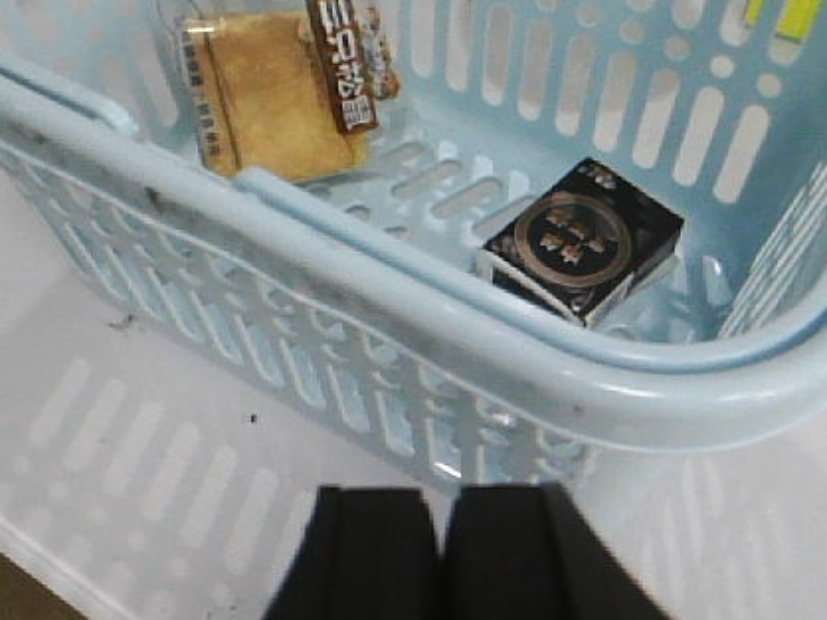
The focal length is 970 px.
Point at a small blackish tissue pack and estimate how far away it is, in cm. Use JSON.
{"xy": [584, 244], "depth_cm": 40.2}
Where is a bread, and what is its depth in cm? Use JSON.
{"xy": [277, 78], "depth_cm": 41.1}
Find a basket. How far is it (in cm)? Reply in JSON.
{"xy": [392, 270], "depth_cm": 21.3}
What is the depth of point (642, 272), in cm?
40.2
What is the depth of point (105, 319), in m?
0.42
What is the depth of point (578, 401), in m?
0.20
